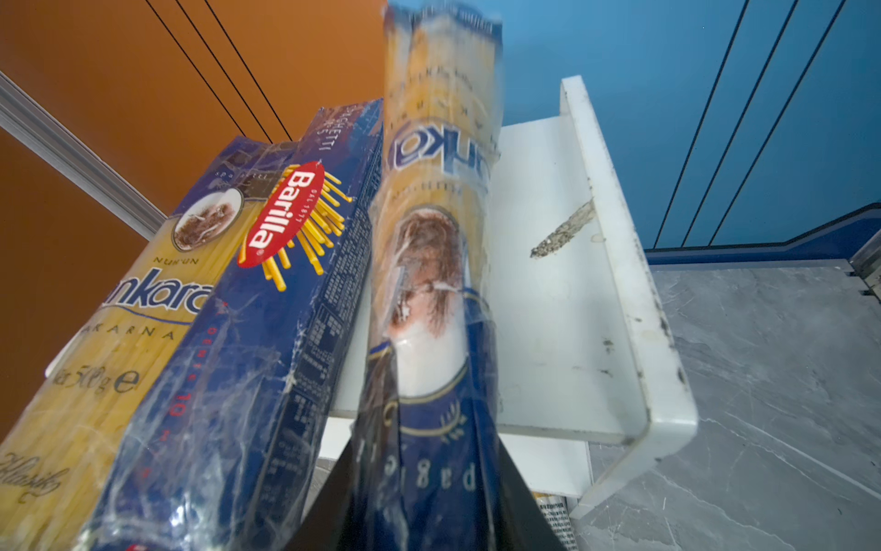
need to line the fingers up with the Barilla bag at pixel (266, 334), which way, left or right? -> left
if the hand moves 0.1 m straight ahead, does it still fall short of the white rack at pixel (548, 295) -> no
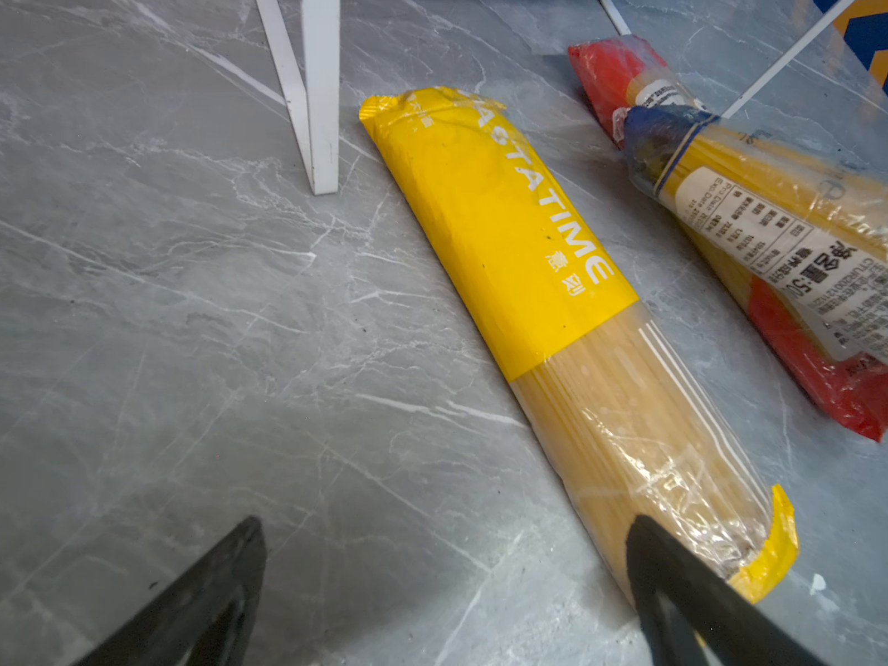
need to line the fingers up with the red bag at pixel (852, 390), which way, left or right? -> right
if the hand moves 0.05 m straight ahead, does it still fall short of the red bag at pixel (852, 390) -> yes
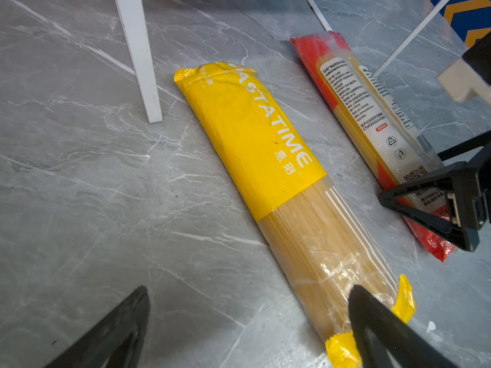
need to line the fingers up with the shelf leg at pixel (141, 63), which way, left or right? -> left
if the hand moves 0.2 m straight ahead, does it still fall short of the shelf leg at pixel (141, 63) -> no
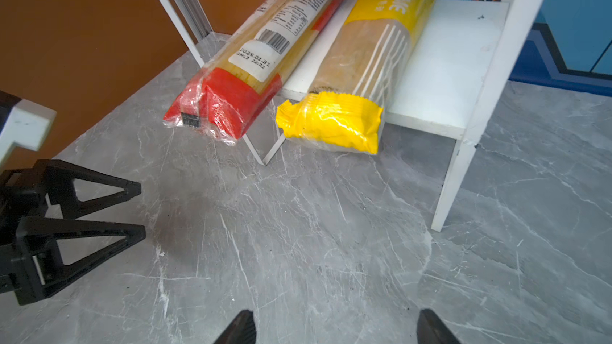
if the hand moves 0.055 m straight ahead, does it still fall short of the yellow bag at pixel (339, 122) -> yes
